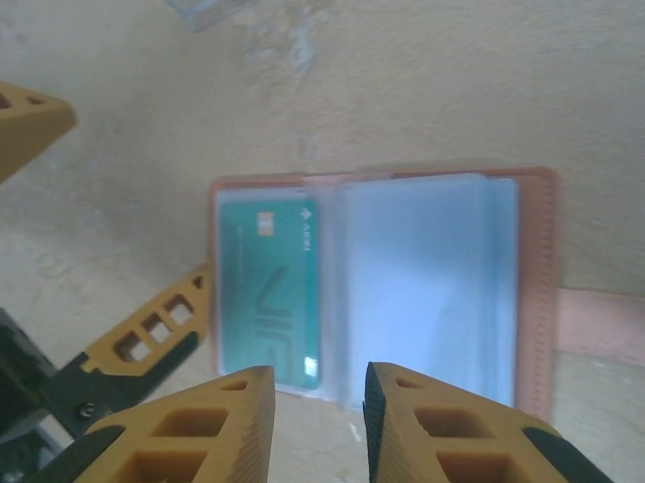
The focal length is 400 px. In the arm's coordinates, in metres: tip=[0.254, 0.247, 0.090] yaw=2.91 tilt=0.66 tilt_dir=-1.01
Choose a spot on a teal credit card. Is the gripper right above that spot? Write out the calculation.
Teal credit card: at (267, 279)
Going straight down, the gripper lands at: (408, 322)
Error right in the picture ≈ -0.069 m
Error up in the picture ≈ 0.013 m
Picture right, in the arm's axes = (cos(yaw), sin(yaw)) = (cos(2.91), sin(2.91)) = (-0.973, 0.230)
Picture up, in the arm's axes = (-sin(yaw), cos(yaw)) = (-0.230, -0.973)
Move = error right × picture right + error up × picture up = -0.069 × (-0.973, 0.230) + 0.013 × (-0.230, -0.973) = (0.064, -0.029) m
Target = tip + move = (0.254, 0.247) + (0.064, -0.029) = (0.318, 0.218) m
Length of the move = √(0.064² + (-0.029)²) = 0.070 m
Lined up (within 0.02 m)? 0.070 ≥ 0.02, so no
